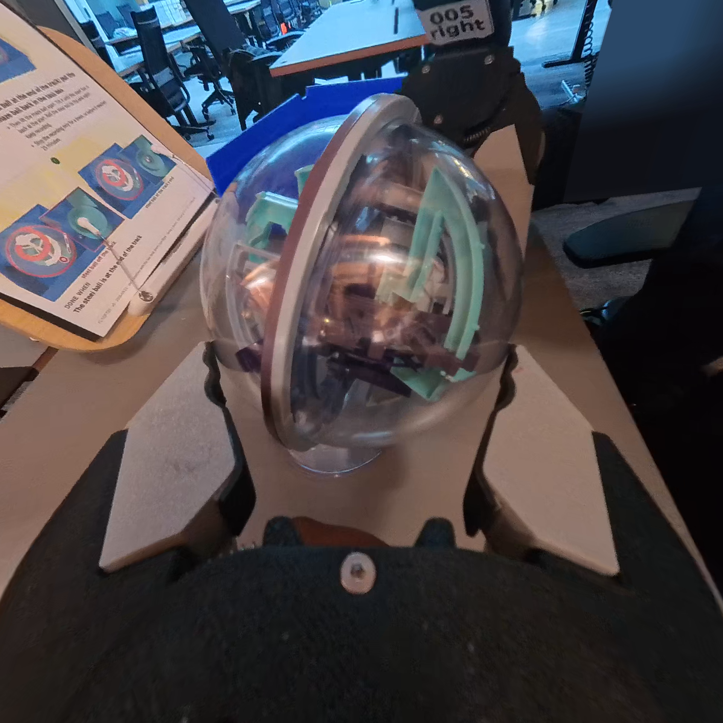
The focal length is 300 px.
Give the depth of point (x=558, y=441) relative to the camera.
7.8cm
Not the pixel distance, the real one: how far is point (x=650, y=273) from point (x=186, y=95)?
446.6cm
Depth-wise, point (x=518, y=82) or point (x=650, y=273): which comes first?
point (x=518, y=82)
